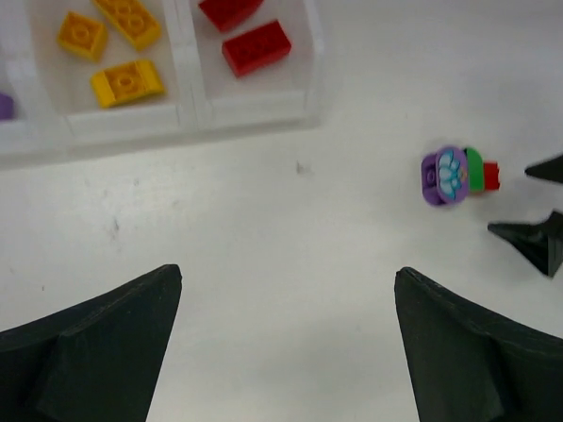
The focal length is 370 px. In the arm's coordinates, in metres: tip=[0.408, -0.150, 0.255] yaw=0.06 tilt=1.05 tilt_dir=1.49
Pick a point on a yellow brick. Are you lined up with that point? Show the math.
Yellow brick: at (82, 35)
Where the gripper would land if lowered straight down: (239, 282)
Error right in the picture ≈ -0.156 m
Error up in the picture ≈ 0.227 m
Picture right, in the arm's axes = (cos(yaw), sin(yaw)) = (cos(0.06), sin(0.06)) = (0.998, 0.060)
Picture up, in the arm's axes = (-sin(yaw), cos(yaw)) = (-0.060, 0.998)
Move = error right × picture right + error up × picture up = -0.156 × (0.998, 0.060) + 0.227 × (-0.060, 0.998) = (-0.169, 0.217) m
New position = tip + move = (0.408, -0.150) + (-0.169, 0.217) = (0.239, 0.067) m
Distance to move = √((-0.169)² + 0.217²) = 0.275 m
Lined up (within 0.02 m)? 0.275 ≥ 0.02, so no
